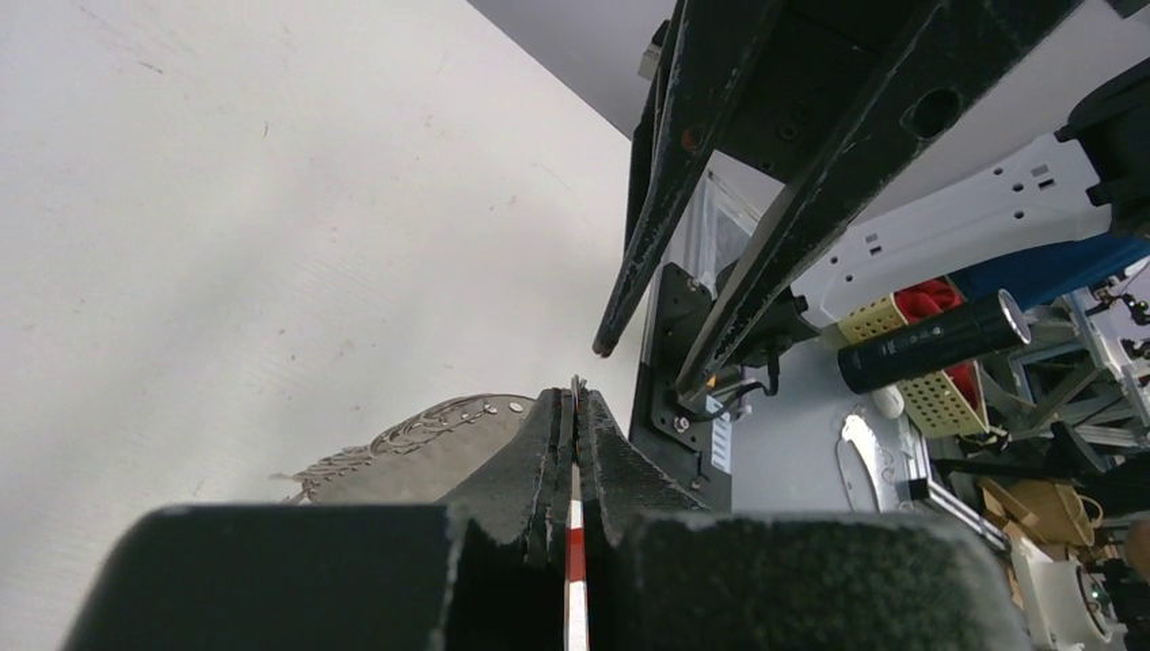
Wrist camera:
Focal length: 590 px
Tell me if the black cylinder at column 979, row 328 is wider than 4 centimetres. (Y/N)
Y.
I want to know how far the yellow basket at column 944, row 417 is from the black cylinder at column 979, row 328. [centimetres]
25.6
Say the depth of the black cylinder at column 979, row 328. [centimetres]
68.4
